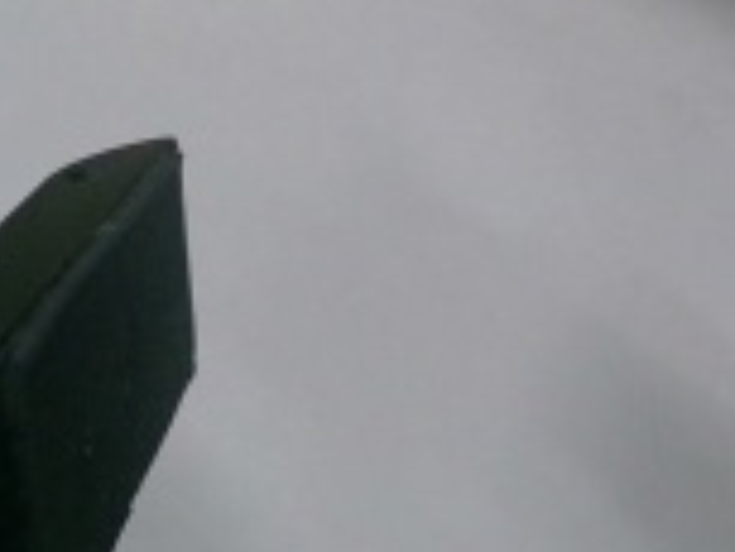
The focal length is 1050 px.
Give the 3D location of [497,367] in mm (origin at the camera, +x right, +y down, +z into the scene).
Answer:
(19, 13, 156)

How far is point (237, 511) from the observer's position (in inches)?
6.13

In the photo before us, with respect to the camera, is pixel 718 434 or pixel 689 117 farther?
pixel 689 117

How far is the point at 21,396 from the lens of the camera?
7.0cm

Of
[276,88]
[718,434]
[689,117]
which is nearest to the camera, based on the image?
[718,434]

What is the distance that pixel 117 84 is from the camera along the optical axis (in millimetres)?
197

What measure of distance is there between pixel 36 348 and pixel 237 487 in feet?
0.294

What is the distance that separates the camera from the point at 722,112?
0.165 meters

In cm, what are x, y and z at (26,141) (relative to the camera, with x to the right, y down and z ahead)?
(-6.2, -2.5, 19.6)

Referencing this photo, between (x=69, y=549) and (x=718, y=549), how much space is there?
91 mm

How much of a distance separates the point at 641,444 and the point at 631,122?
54 millimetres

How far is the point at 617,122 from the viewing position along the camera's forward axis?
169mm

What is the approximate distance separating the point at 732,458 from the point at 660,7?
8.0 cm

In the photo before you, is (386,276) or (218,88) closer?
(386,276)

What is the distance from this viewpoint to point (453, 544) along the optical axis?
146 mm

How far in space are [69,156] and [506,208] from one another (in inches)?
3.17

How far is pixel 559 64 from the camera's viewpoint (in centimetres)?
17.6

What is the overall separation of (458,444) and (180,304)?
0.214 ft

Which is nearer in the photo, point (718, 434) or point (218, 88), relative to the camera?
point (718, 434)

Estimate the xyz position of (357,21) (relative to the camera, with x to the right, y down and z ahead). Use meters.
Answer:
(-0.002, -0.047, 0.190)

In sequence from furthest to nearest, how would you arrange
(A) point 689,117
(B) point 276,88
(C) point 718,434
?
(B) point 276,88 → (A) point 689,117 → (C) point 718,434

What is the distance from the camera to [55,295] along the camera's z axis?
75 millimetres

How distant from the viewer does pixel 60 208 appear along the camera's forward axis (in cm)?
8.7
